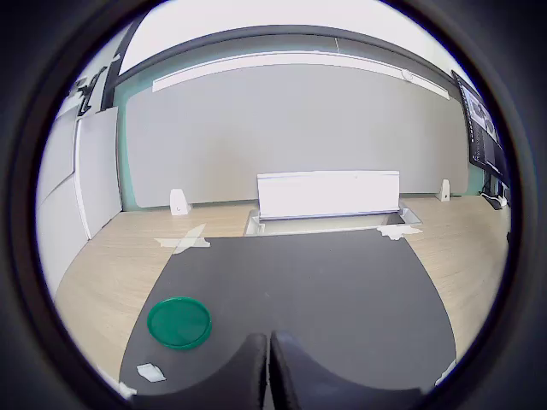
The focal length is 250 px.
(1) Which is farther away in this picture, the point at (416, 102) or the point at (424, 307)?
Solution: The point at (416, 102) lies farther out.
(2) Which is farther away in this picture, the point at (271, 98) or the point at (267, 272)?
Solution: The point at (271, 98) lies farther out.
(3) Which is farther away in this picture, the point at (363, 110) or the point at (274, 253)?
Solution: The point at (363, 110) lies farther out.
